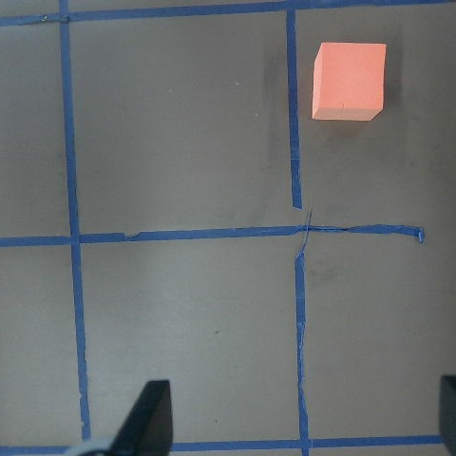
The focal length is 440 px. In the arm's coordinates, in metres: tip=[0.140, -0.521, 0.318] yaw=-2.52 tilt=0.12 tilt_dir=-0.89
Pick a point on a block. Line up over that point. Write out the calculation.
Block: at (349, 68)
Spot straight below the gripper: (286, 285)
Error right in the picture ≈ 0.062 m
Error up in the picture ≈ 0.209 m
Picture right, in the arm's axes = (cos(yaw), sin(yaw)) = (cos(-2.52), sin(-2.52)) = (-0.813, -0.582)
Picture up, in the arm's axes = (-sin(yaw), cos(yaw)) = (0.582, -0.813)
Move = error right × picture right + error up × picture up = 0.062 × (-0.813, -0.582) + 0.209 × (0.582, -0.813) = (0.071, -0.206) m
Target = tip + move = (0.140, -0.521) + (0.071, -0.206) = (0.211, -0.727) m
Distance to move = √(0.071² + (-0.206)²) = 0.218 m
Lined up before moving (within 0.02 m)? 0.218 ≥ 0.02, so no
